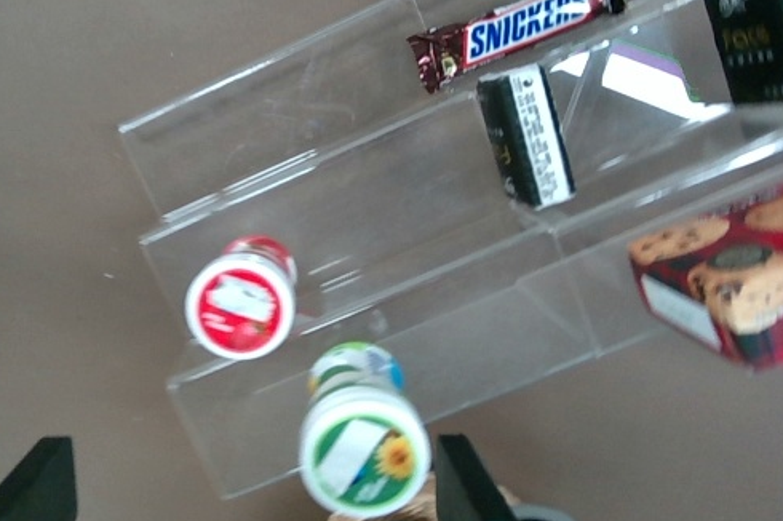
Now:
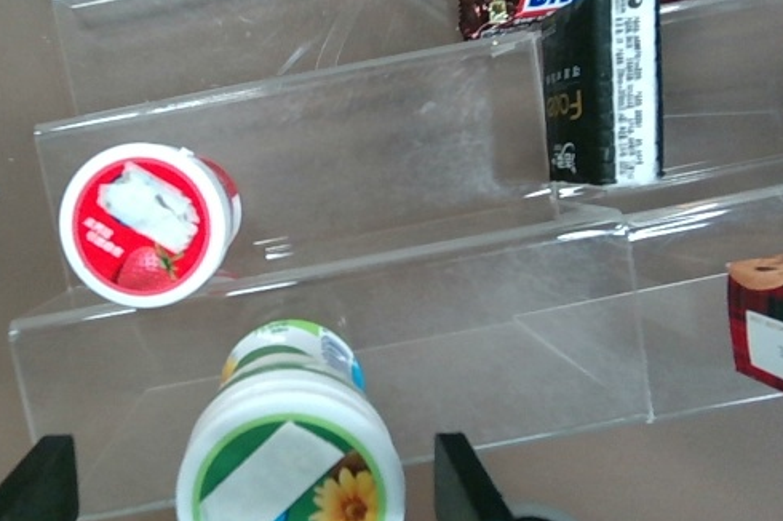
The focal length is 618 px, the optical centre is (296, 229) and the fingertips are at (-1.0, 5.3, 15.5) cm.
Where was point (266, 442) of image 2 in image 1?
[344, 431]
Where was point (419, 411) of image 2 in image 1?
[441, 382]
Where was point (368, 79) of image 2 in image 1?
[362, 152]
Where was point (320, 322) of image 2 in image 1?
[364, 339]
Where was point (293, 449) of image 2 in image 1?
[359, 433]
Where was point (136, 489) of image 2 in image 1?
[270, 467]
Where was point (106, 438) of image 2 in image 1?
[244, 439]
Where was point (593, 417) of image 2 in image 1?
[559, 361]
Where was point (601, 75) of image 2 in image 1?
[517, 137]
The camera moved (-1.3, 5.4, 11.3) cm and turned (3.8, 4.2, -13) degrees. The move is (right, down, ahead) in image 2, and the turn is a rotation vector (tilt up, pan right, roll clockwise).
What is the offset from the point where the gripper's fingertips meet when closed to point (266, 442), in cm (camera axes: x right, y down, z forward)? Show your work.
Same point in image 1: (344, 431)
Lens distortion: small
Without the rotation = (344, 431) rotated by (-3.8, -4.2, 13) degrees = (247, 478)
Parallax in y = 478 − 442 = 36 px
Pixels from centre = 478 − 229 = 249 px
Depth = (focal length × move down − pixels from centre × move ahead) / parallax = (618 × 5.4 − 249 × 11.3) / 36 = (3337.2 − 2813.7) / 36 = 523.5 / 36 = 14.5 cm
Right of the camera = (x − centre x) × depth / focal length = (266 − 296) × 14.5 / 618 = -0.7 cm
Down from the camera = (y − centre y) × depth / focal length = (442 − 229) × 14.5 / 618 = 5.0 cm
From the fingertips = (right, down, depth) − fingertips = (-0.7, 5.0, 14.5) − (-1.0, 5.3, 15.5) = (0.3, -0.3, -1.0) cm
Would closing now pinch that exact spot? yes
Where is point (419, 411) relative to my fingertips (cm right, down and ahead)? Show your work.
Same point in image 1: (441, 382)
Lens distortion: small
Without the rotation = (441, 382) rotated by (-3.8, -4.2, 13) degrees = (354, 448)
Parallax in x = 354 − 419 = -65 px
Pixels from centre = 354 − 296 = 58 px
Depth = (focal length × move right − pixels from centre × move ahead) / parallax = (618 × (-1.3) − 58 × 11.3) / (-65) = (-803.4 − 655.4) / (-65) = -1458.8 / (-65) = 22.4 cm
Right of the camera = (x − centre x) × depth / focal length = (419 − 296) × 22.4 / 618 = 4.5 cm
Down from the camera = (y − centre y) × depth / focal length = (411 − 229) × 22.4 / 618 = 6.6 cm
From the fingertips = (right, down, depth) − fingertips = (4.5, 6.6, 22.4) − (-1.0, 5.3, 15.5) = (5.5, 1.3, 6.9) cm
Would closing now pinch that exact spot? no
